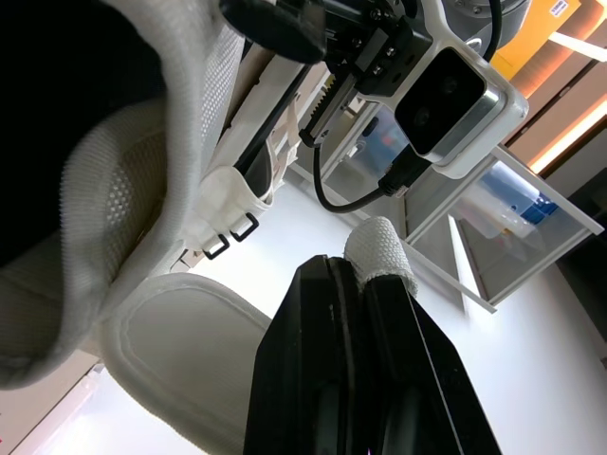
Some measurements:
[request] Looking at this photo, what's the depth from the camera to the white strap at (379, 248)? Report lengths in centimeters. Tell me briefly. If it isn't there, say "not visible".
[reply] I'd estimate 8.8 cm.
